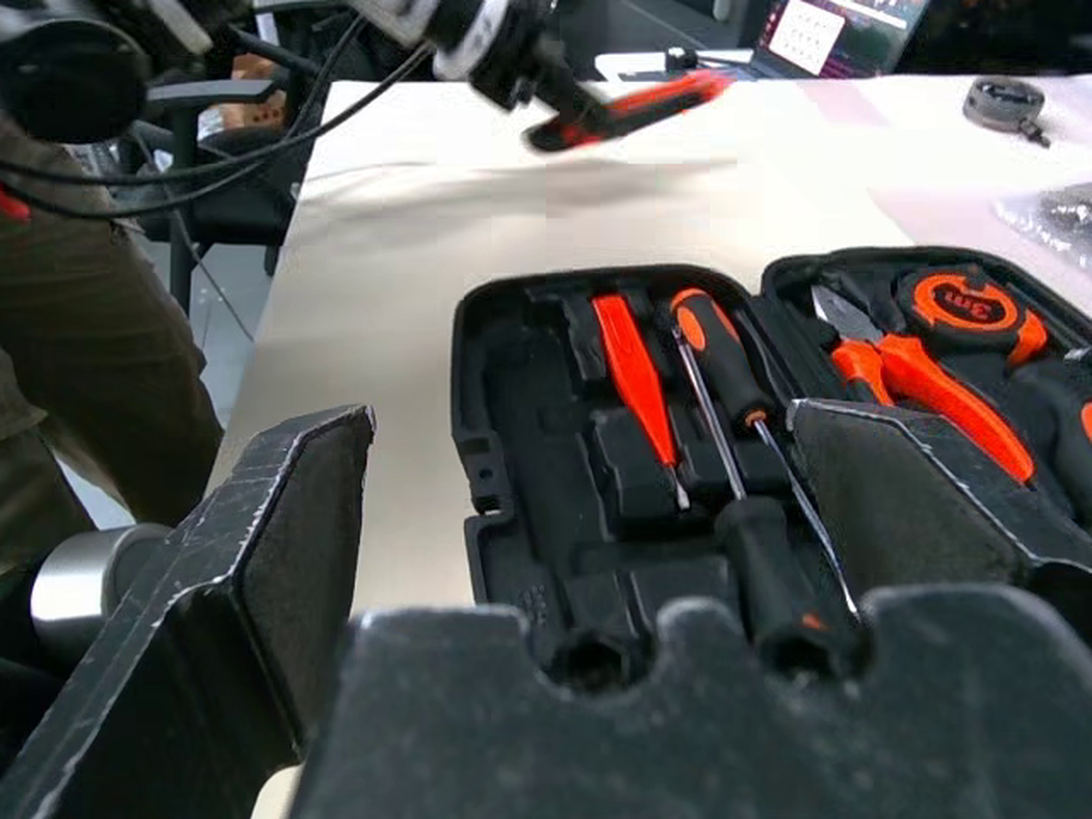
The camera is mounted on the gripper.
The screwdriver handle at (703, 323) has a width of two centimetres.
